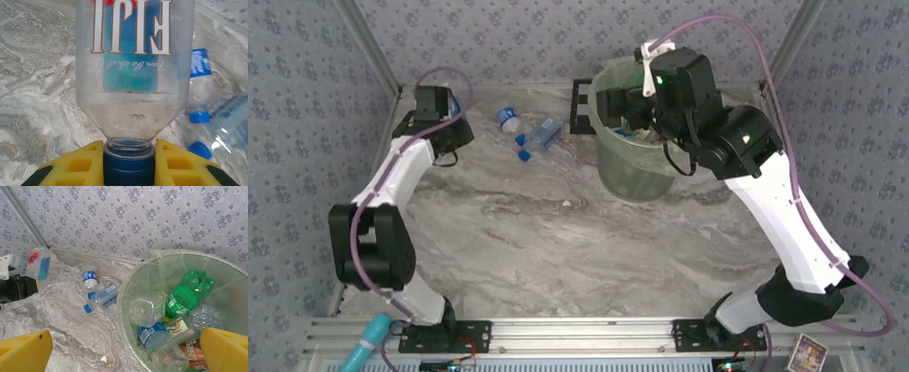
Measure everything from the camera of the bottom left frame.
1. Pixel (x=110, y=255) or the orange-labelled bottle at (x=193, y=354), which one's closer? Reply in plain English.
Comparing how far the orange-labelled bottle at (x=193, y=354) and pixel (x=110, y=255) are from the camera, the nearer is the orange-labelled bottle at (x=193, y=354).
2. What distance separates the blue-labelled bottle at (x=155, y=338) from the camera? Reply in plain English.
The blue-labelled bottle at (x=155, y=338) appears at a camera distance of 0.318 meters.
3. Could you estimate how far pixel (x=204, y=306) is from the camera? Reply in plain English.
The distance from the camera to pixel (x=204, y=306) is 0.311 meters.
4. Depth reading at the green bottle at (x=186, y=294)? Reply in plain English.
The depth of the green bottle at (x=186, y=294) is 0.307 meters.
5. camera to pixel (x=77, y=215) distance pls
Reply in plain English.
The estimated depth of pixel (x=77, y=215) from the camera is 0.637 meters.
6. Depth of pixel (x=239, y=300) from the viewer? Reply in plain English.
The camera sees pixel (x=239, y=300) at a depth of 0.304 meters.
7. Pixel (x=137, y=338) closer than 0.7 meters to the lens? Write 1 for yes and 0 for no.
1
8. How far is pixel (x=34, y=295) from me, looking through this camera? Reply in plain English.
Relative to the camera, pixel (x=34, y=295) sits at a depth of 0.659 meters.
